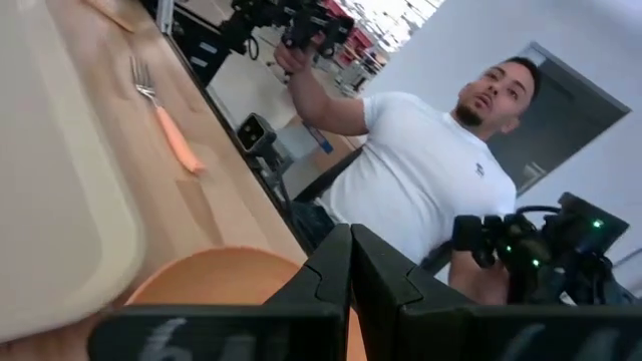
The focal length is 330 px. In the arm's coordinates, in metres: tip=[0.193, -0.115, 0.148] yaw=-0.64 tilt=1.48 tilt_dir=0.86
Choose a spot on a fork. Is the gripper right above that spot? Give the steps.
Fork: at (143, 84)
Where the gripper would land: below the picture
Gap right in the picture ≈ -0.189 m
Gap up in the picture ≈ 0.351 m
Picture right, in the arm's axes = (cos(yaw), sin(yaw)) = (cos(-0.64), sin(-0.64)) = (0.802, -0.597)
Picture up, in the arm's axes = (-sin(yaw), cos(yaw)) = (0.597, 0.802)
Move = gap right × picture right + gap up × picture up = -0.189 × (0.802, -0.597) + 0.351 × (0.597, 0.802) = (0.058, 0.394) m
Goal = tip + move = (0.193, -0.115) + (0.058, 0.394) = (0.251, 0.279) m
Distance to move = √(0.058² + 0.394²) = 0.398 m
Lined up (within 0.02 m)? 0.398 ≥ 0.02, so no
